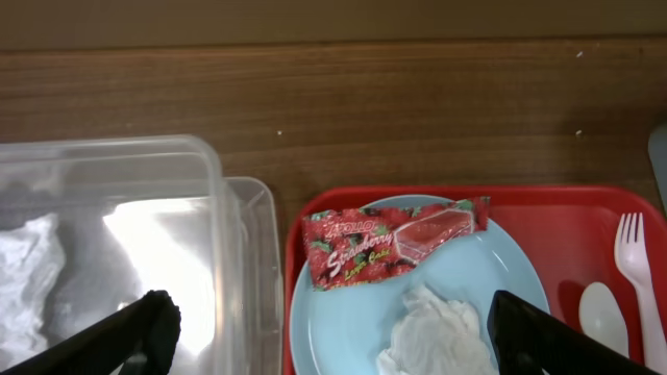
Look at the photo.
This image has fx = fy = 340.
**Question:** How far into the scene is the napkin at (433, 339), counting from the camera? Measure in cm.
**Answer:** 25.0

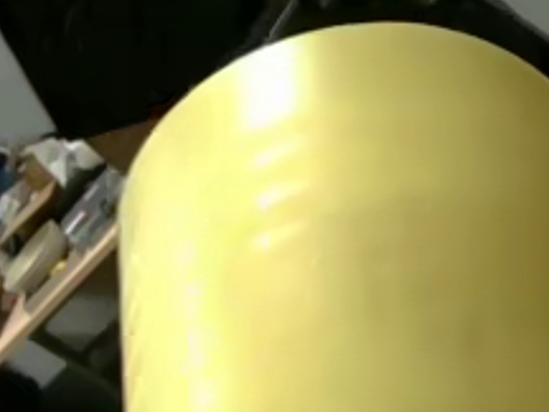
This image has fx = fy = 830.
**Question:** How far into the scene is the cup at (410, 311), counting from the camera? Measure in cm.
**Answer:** 7.8

